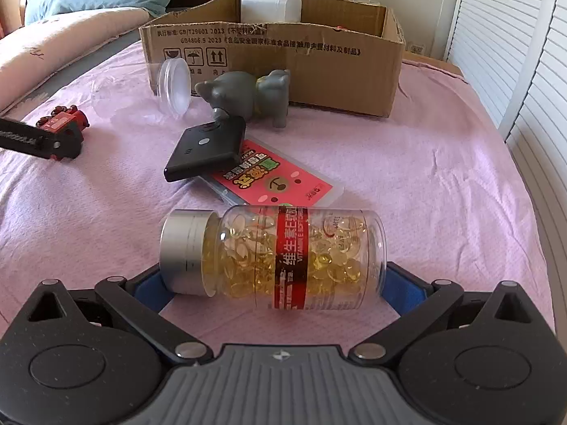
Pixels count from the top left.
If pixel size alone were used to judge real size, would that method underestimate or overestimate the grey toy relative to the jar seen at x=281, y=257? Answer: underestimate
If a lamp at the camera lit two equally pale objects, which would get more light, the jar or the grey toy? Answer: the jar
